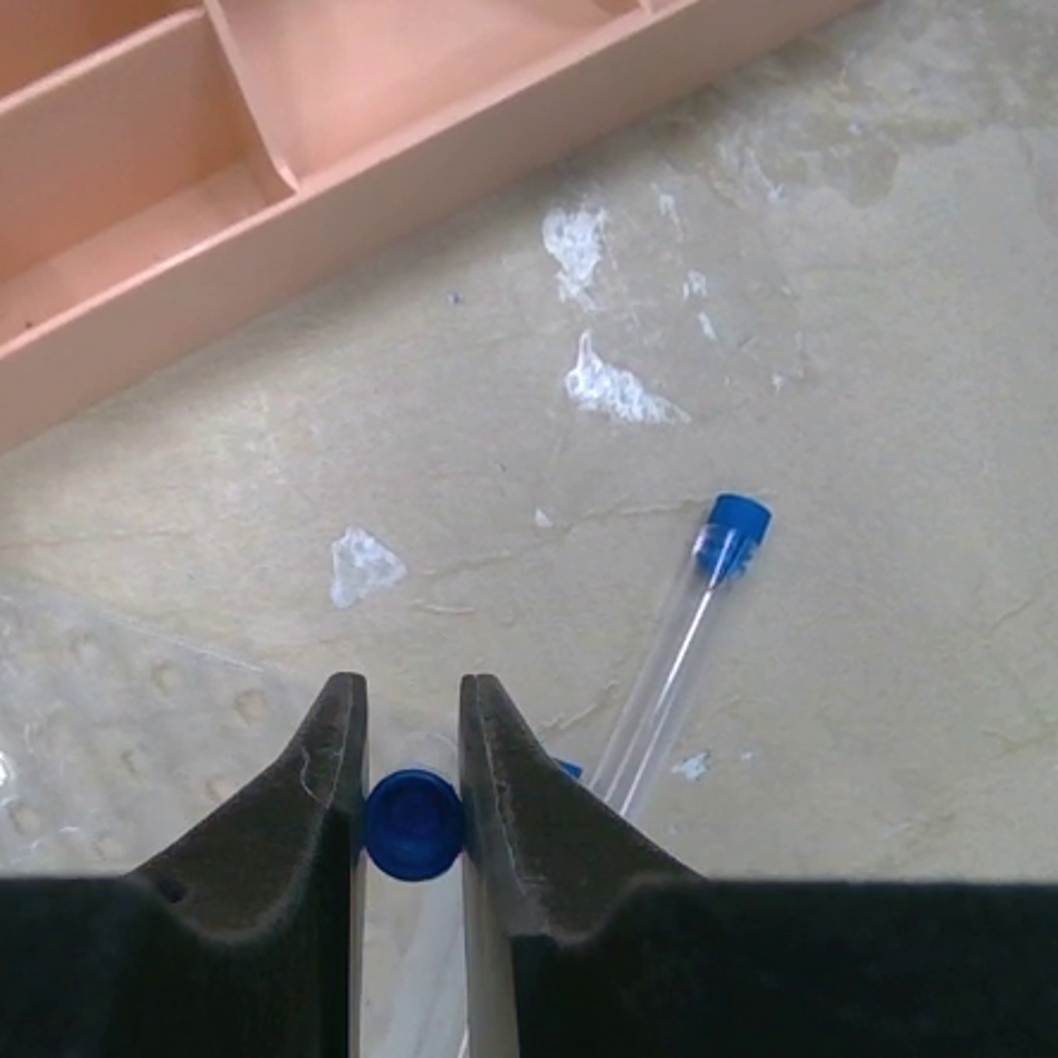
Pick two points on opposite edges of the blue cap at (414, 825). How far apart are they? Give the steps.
Physical size ≈ 1.3 cm
Opposite edges: (414, 768), (414, 880)
Size in pixels = 880 - 768 = 112 px
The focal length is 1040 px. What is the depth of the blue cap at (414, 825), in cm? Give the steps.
Depth = focal length × physical size / size in pixels = 1040 × 1.3 / 112 = 12.1 cm
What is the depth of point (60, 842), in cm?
22.2
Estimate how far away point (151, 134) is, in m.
0.20
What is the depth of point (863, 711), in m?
0.23
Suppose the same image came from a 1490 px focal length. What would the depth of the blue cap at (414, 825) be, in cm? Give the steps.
Depth = focal length × physical size / size in pixels = 1490 × 1.3 / 112 = 17.3 cm
